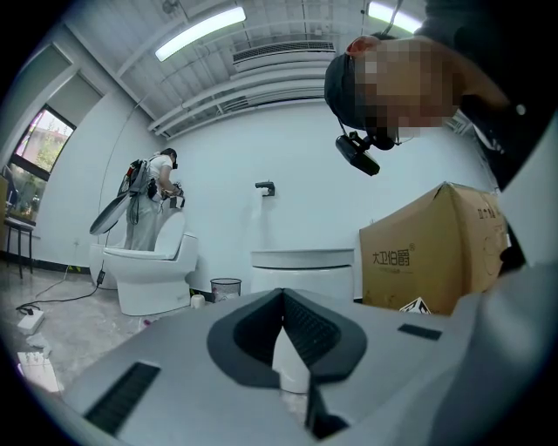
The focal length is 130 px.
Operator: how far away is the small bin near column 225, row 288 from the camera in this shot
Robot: 31.4in
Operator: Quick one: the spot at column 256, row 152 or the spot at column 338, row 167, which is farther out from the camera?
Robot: The spot at column 256, row 152
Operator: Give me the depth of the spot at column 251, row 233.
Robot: 44.8in
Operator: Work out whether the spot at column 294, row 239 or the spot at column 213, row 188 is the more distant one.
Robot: The spot at column 213, row 188
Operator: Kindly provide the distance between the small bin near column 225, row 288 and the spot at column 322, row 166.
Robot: 51.9in
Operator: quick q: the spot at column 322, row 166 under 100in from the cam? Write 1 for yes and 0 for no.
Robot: 1
